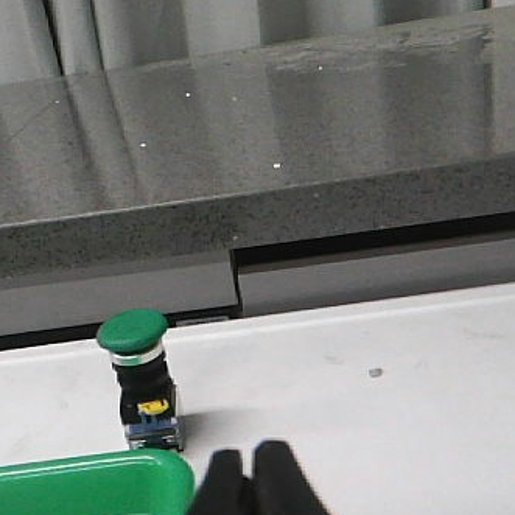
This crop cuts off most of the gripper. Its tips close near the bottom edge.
Question: gripper has to go right for the green cap? Answer in JSON.
Answer: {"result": false}

Question: What depth does the camera see the green cap at in centimetres? No need to be exact. Answer in JSON.
Answer: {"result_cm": 41}

